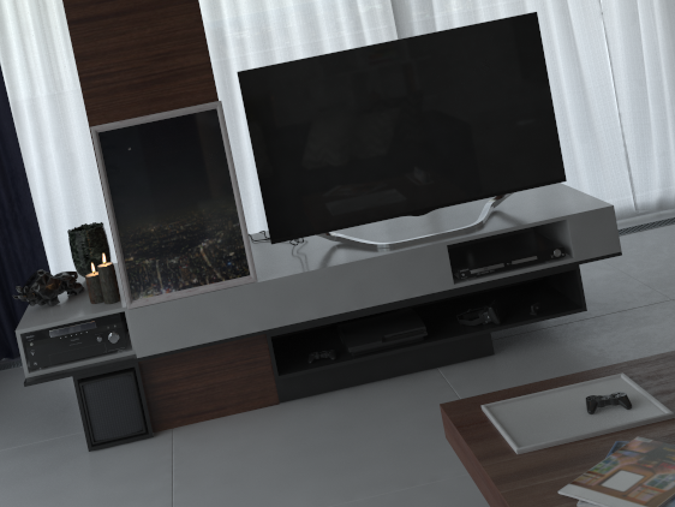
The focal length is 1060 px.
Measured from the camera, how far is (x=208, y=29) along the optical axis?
5.39m

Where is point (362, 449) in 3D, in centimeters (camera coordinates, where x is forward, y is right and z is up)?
(373, 8, -65)

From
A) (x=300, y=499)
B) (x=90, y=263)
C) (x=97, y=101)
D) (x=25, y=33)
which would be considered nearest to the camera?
(x=300, y=499)

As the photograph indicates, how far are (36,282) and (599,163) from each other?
3.08 m

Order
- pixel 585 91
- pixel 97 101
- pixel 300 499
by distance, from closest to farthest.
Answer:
pixel 300 499 < pixel 97 101 < pixel 585 91

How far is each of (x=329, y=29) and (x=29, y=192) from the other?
5.78 feet

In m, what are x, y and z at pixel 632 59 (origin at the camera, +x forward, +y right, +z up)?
(5.69, 1.58, 1.04)

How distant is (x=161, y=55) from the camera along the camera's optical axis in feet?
12.8

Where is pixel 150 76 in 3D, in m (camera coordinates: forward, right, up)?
(3.90, -0.70, 0.66)

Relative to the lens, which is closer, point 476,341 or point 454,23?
point 476,341

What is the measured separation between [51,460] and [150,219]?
986 millimetres

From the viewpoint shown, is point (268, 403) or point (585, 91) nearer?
point (268, 403)

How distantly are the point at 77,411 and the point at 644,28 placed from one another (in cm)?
351

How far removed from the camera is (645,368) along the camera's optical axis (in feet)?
10.1

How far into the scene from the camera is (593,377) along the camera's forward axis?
3084mm

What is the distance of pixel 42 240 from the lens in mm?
5392

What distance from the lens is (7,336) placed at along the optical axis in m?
5.40

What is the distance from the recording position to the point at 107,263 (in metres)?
4.15

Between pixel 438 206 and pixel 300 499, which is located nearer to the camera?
pixel 300 499

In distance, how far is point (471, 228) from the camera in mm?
4251

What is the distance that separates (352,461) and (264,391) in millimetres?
681

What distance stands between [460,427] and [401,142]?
1.60 metres

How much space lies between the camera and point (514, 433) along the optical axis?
2.83m
